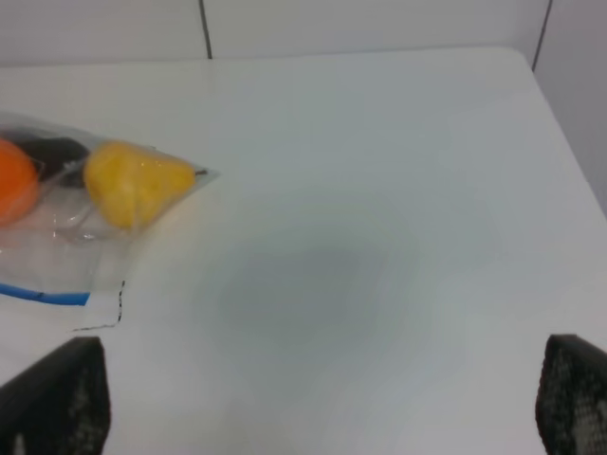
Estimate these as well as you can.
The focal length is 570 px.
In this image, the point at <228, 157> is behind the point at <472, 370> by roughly 6.9 inches.
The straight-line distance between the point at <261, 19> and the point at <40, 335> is 16.9 inches.
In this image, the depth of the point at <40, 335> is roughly 17.8 inches.
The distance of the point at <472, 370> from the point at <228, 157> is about 12.5 inches.
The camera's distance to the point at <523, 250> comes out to 18.9 inches.
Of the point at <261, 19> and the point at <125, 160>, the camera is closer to the point at <125, 160>.
